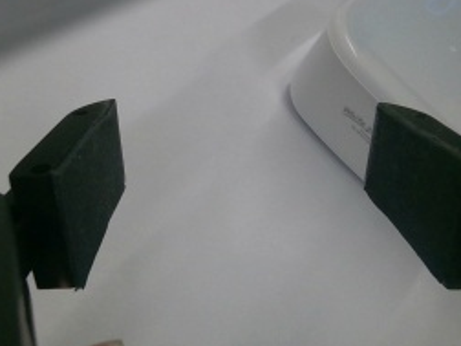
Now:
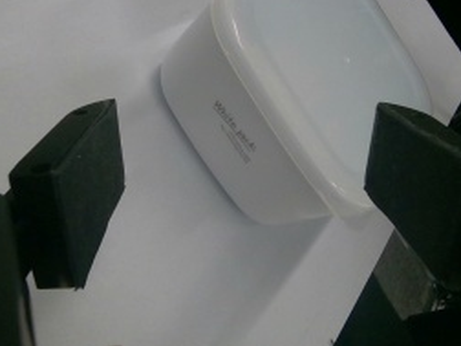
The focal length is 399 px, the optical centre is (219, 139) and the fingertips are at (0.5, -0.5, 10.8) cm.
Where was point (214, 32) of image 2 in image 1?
[335, 49]
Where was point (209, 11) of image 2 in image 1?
[327, 33]
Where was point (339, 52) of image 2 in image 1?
[446, 45]
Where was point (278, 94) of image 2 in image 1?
[398, 91]
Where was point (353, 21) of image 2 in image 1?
[454, 14]
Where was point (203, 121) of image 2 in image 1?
[335, 125]
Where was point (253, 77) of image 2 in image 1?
[374, 81]
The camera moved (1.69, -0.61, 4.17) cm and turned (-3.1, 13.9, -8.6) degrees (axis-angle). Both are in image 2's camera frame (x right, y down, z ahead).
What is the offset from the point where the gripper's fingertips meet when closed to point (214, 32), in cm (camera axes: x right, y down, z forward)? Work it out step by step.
In image 1: (335, 49)
Lens distortion: small
Without the rotation = (335, 49) rotated by (3.1, -13.9, 8.6) degrees = (249, 41)
Shift in x = 249 - 214 = 35 px
Pixels from centre = 249 - 219 = 30 px
Depth = (focal length × move right - pixels from centre × move ahead) / shift = (399 × 1.69 - 30 × 4.17) / 35 = (674.31 - 125.1) / 35 = 549.21 / 35 = 15.7 cm
Right of the camera = (x - centre x) × depth / focal length = (214 - 219) × 15.7 / 399 = -0.2 cm
Down from the camera = (y - centre y) × depth / focal length = (32 - 139) × 15.7 / 399 = -4.2 cm
Offset = (right, down, depth) - fingertips = (-0.2, -4.2, 15.7) - (0.5, -0.5, 10.8) = (-0.7, -3.7, 4.9) cm
Between the fingers? no
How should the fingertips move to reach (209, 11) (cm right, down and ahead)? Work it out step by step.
In image 1: (327, 33)
Lens distortion: small
Without the rotation = (327, 33) rotated by (3.1, -13.9, 8.6) degrees = (245, 24)
Shift in x = 245 - 209 = 36 px
Pixels from centre = 245 - 219 = 26 px
Depth = (focal length × move right - pixels from centre × move ahead) / shift = (399 × 1.69 - 26 × 4.17) / 36 = (674.31 - 108.42) / 36 = 565.89 / 36 = 15.7 cm
Right of the camera = (x - centre x) × depth / focal length = (209 - 219) × 15.7 / 399 = -0.4 cm
Down from the camera = (y - centre y) × depth / focal length = (11 - 139) × 15.7 / 399 = -5.0 cm
Offset = (right, down, depth) - fingertips = (-0.4, -5.0, 15.7) - (0.5, -0.5, 10.8) = (-0.9, -4.5, 4.9) cm
Between the fingers? no
